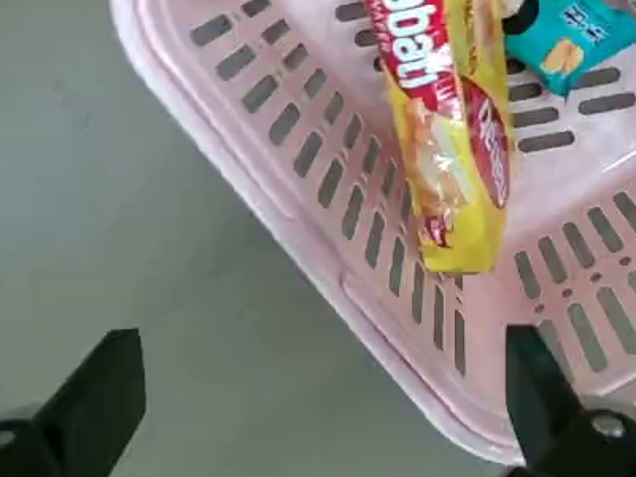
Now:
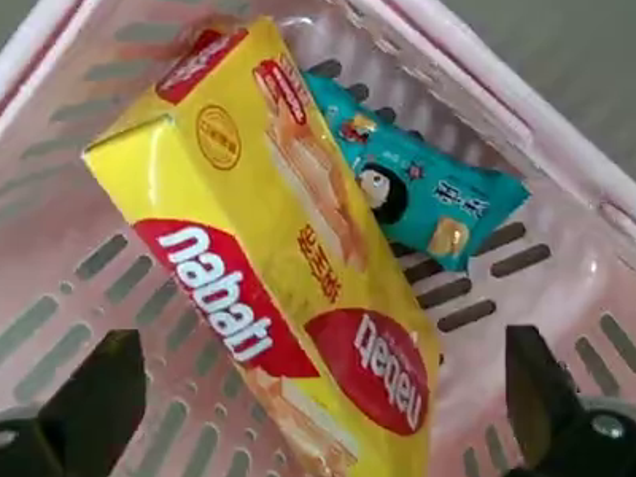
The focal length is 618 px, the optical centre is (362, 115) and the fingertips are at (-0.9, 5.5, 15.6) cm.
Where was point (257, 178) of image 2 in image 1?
out of view
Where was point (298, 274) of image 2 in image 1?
[460, 34]
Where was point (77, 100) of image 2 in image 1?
out of view
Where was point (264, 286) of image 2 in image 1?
[446, 27]
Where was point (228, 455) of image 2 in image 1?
[348, 187]
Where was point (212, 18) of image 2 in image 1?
out of view
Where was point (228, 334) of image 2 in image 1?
[405, 60]
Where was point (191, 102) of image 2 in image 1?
out of view
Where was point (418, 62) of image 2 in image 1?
out of view
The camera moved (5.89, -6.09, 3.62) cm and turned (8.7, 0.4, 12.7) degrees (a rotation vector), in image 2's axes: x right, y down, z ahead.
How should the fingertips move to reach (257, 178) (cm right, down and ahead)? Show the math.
In image 1: out of view, so can't triangulate
Depth by eye ≈ 21.2 cm
Right of the camera = (x − centre x) × depth / focal length = (257 − 362) × 21.2 / 618 = -3.6 cm
Down from the camera = (y − centre y) × depth / focal length = (178 − 115) × 21.2 / 618 = 2.2 cm
From the fingertips = (right, down, depth) − fingertips = (-3.6, 2.2, 21.2) − (-0.9, 5.5, 15.6) = (-2.7, -3.3, 5.6) cm
If I closed now, would that point be between the fingertips? no
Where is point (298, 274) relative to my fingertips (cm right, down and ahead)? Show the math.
In image 1: (460, 34)
Lens distortion: small
Without the rotation = (460, 34) rotated by (-8.7, -0.4, -12.7) degrees = (445, 109)
Parallax in y = 109 − 274 = -165 px
Pixels from centre = 109 − 115 = -6 px
Depth = (focal length × move down − pixels from centre × move ahead) / parallax = (618 × (-6.09) − (-6) × 3.62) / (-165) = (-3763.62 − (-21.72)) / (-165) = -3741.9 / (-165) = 22.7 cm
Right of the camera = (x − centre x) × depth / focal length = (298 − 362) × 22.7 / 618 = -2.4 cm
Down from the camera = (y − centre y) × depth / focal length = (274 − 115) × 22.7 / 618 = 5.8 cm
From the fingertips = (right, down, depth) − fingertips = (-2.4, 5.8, 22.7) − (-0.9, 5.5, 15.6) = (-1.5, 0.3, 7.1) cm
If I closed now, would that point be between the fingertips? no
